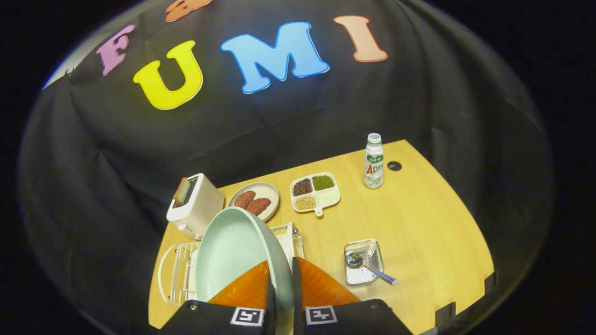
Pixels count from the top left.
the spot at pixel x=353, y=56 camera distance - 57.1 cm
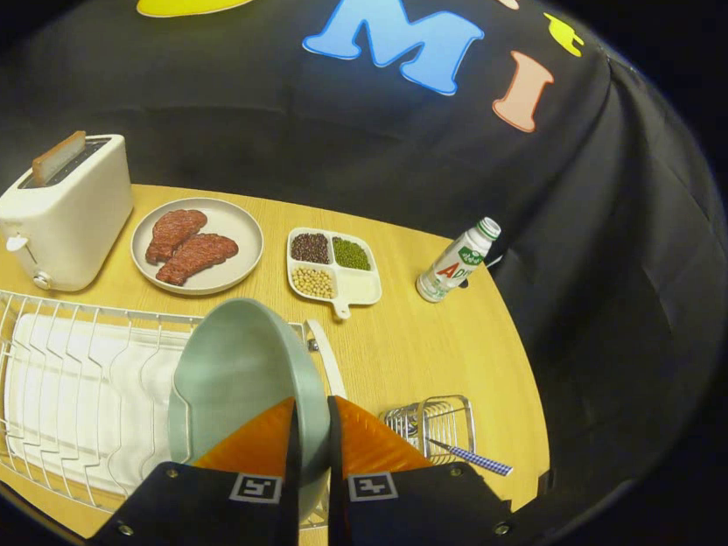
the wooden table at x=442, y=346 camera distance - 46.8 cm
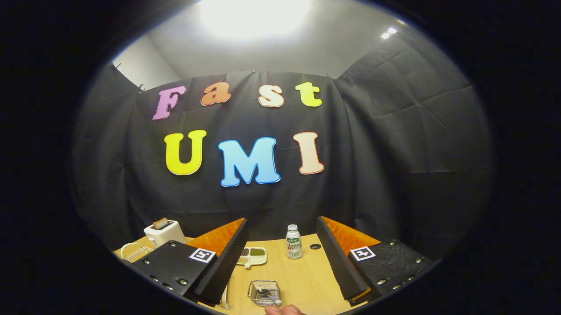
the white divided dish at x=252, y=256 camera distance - 48.2 cm
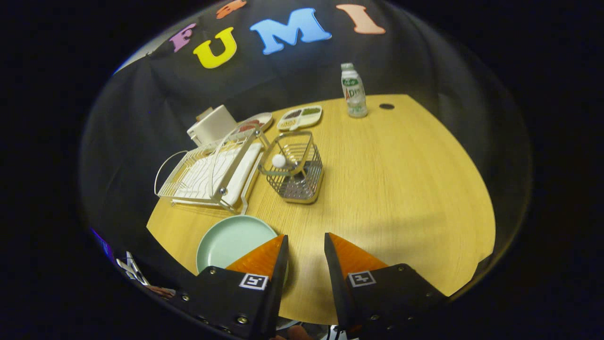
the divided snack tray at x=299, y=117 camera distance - 50.2 cm
